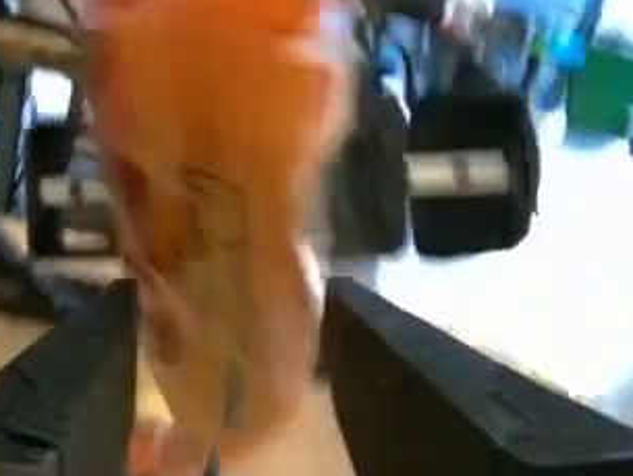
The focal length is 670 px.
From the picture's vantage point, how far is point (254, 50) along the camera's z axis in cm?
9.6

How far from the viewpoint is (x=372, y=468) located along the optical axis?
91mm

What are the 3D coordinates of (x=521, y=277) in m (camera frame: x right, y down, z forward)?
(0.865, 0.165, 3.160)

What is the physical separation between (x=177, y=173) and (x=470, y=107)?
0.173m

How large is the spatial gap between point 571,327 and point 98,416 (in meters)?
2.979

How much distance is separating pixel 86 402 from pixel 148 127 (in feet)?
0.152

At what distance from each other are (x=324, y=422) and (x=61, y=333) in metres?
0.584

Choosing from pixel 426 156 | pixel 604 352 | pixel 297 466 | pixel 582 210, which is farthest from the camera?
pixel 582 210

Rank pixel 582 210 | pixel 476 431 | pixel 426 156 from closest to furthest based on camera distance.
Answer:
pixel 476 431, pixel 426 156, pixel 582 210

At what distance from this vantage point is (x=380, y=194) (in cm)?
23.1

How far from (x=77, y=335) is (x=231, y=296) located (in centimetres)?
3.4

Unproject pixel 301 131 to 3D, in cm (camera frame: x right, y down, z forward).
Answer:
(-0.2, -1.6, 10.0)

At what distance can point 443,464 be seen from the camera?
7.3 cm

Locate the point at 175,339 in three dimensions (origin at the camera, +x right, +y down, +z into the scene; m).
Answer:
(-0.024, 0.017, 0.114)

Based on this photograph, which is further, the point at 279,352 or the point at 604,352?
the point at 604,352

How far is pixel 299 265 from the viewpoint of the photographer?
111mm

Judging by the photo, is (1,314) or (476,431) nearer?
(476,431)

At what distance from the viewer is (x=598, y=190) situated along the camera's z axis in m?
4.296

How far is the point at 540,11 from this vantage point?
4.373 meters

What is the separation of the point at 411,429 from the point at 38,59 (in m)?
1.825

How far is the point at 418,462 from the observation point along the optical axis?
0.079 m

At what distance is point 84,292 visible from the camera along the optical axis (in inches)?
25.27

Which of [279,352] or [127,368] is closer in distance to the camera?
[127,368]
